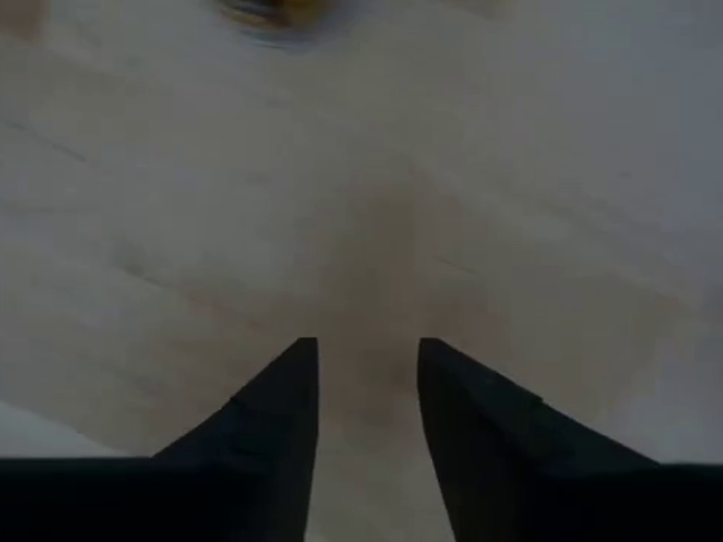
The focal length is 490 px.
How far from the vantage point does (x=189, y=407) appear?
11.8 cm

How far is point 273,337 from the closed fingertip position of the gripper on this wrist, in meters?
0.024

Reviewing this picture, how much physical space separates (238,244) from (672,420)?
111 mm

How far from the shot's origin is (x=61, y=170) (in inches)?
4.52

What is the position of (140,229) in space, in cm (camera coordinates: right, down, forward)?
(-5.4, -1.0, 11.6)

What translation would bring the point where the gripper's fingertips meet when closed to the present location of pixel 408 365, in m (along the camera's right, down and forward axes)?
(0.010, 0.004, 0.010)

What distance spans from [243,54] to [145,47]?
24 millimetres

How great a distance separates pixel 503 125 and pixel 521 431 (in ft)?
0.249

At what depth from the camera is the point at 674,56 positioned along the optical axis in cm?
11.7

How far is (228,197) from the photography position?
11.6cm

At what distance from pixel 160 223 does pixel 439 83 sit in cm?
7.4

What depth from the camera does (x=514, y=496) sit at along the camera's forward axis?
2.55 inches

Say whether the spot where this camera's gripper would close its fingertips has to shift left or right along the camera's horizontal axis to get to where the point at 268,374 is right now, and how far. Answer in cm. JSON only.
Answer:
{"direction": "left", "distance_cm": 1.7}

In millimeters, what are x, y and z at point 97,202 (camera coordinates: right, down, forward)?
(-65, -17, 115)

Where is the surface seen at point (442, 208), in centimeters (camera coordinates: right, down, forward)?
(1.9, -1.5, 11.7)

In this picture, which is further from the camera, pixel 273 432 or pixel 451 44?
pixel 451 44

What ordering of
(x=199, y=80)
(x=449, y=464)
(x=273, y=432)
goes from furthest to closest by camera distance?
1. (x=199, y=80)
2. (x=449, y=464)
3. (x=273, y=432)

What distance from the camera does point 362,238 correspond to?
11.7 centimetres

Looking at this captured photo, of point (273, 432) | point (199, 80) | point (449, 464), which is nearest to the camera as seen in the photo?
point (273, 432)

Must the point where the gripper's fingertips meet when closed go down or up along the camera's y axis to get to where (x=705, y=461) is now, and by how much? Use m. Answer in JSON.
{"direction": "down", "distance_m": 0.026}

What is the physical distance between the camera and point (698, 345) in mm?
120

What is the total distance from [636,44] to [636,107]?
0.014 metres

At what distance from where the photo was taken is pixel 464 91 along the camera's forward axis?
0.382 ft

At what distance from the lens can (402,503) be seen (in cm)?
12.1

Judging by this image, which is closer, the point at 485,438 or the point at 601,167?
the point at 485,438

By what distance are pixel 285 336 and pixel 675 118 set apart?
4.08 inches
